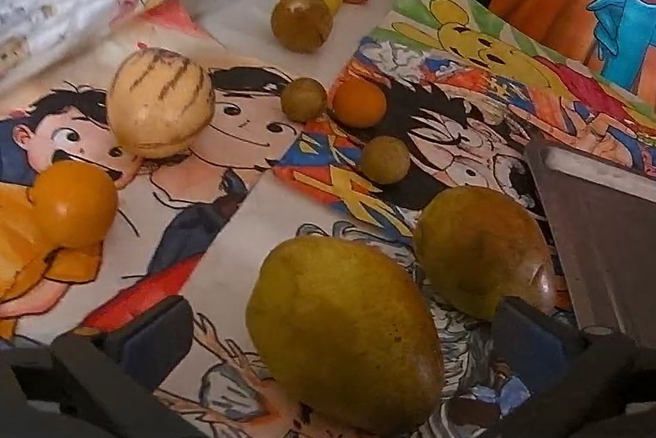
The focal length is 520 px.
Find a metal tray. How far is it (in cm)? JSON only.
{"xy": [652, 258], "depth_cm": 30.7}
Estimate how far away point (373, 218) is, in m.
0.249
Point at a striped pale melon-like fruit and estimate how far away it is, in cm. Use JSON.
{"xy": [162, 102], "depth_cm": 21.3}
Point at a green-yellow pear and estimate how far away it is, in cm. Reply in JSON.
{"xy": [343, 331], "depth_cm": 13.6}
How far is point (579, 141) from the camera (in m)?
0.409
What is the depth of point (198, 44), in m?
0.339
